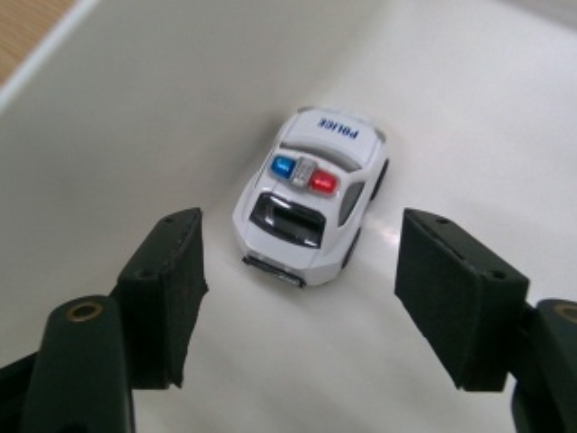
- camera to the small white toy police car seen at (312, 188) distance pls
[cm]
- About 13.0 cm.
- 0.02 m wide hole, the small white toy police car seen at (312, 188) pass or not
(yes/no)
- No.
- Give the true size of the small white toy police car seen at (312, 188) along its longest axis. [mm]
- About 62 mm.
